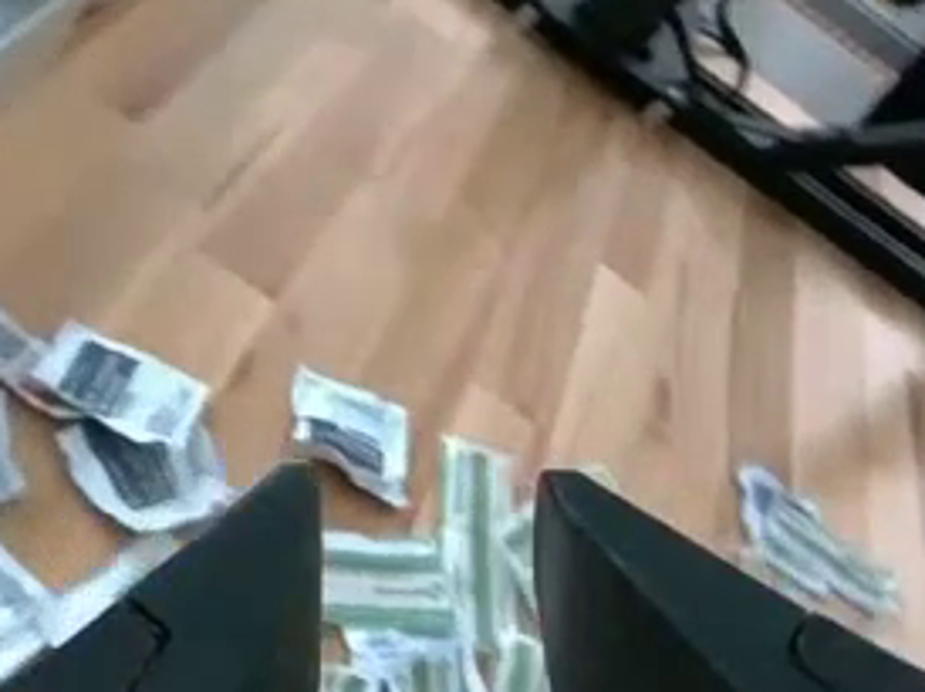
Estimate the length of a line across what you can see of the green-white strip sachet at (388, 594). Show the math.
Actual span ≈ 3.2 cm
Edge pixels: (385, 628), (394, 541)
Apparent span = sqrt((394 - 385)^2 + (628 - 541)^2) = 87 px
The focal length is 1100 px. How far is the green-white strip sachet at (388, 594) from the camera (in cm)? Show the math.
Distance from the camera = focal length * actual span / apparent span = 1100 * 3.2 / 87 = 40.5 cm
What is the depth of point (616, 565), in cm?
8.3
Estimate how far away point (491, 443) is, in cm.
45.6
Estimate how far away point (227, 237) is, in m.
0.455
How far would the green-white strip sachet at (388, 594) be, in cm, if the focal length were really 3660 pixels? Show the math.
Distance from the camera = focal length * actual span / apparent span = 3660 * 3.2 / 87 = 134.6 cm
